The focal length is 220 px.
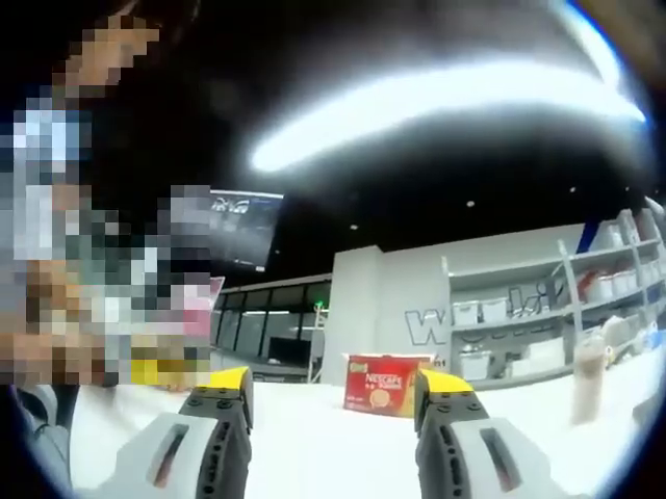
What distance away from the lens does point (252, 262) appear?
768mm

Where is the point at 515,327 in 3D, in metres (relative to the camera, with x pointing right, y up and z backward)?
(2.167, -0.708, -1.889)

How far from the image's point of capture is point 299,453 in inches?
8.77

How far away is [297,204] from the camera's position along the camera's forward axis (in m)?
2.649

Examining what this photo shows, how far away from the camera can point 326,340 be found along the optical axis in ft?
9.799

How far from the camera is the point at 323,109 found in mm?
1479

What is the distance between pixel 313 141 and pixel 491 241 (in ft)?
8.505

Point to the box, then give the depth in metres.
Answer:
[380, 383], 0.527 metres

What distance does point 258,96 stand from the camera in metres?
1.398

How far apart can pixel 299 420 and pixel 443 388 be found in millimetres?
434

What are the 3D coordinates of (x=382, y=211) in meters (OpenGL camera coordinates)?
(0.602, 0.703, -2.608)

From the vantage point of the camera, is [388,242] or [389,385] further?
[388,242]

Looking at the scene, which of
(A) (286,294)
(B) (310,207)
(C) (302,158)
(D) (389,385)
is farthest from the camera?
(A) (286,294)

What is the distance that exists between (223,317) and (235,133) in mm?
4757

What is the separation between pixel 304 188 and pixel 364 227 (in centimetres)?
98.3

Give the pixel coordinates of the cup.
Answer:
[590,379]

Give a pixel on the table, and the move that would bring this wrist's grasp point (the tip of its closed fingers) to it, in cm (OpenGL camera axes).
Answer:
[312,442], offset (-4.5, -22.6, -14.7)

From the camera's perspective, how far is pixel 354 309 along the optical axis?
116.75 inches

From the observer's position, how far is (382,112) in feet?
4.413

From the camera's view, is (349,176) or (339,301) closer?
(349,176)
